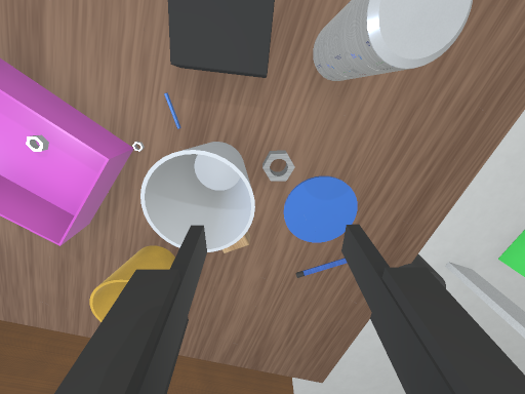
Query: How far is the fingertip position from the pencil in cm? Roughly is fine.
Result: roughly 22 centimetres
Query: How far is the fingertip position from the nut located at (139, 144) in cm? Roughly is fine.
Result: roughly 20 centimetres
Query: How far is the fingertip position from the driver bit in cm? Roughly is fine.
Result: roughly 19 centimetres
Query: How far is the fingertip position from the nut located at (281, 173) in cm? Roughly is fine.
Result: roughly 14 centimetres
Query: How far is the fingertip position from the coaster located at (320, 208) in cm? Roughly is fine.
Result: roughly 17 centimetres
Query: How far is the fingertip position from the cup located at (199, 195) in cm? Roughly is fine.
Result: roughly 14 centimetres
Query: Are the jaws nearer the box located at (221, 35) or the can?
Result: the can
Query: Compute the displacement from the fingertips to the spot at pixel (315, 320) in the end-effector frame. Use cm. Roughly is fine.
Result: 8 centimetres right, 27 centimetres down, 14 centimetres forward
